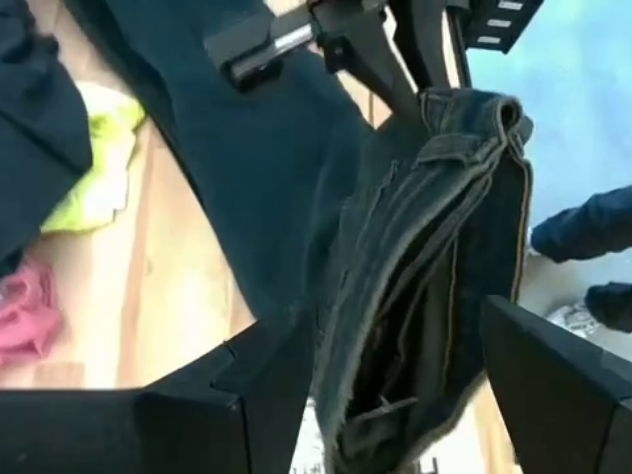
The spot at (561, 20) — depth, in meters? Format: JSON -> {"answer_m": 1.631}
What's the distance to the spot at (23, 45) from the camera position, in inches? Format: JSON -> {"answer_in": 18.6}
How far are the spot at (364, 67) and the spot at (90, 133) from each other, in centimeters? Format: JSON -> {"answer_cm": 38.5}
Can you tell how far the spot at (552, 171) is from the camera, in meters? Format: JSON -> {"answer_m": 1.388}
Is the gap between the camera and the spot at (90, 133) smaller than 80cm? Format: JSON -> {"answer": true}
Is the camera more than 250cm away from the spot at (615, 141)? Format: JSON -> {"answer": false}
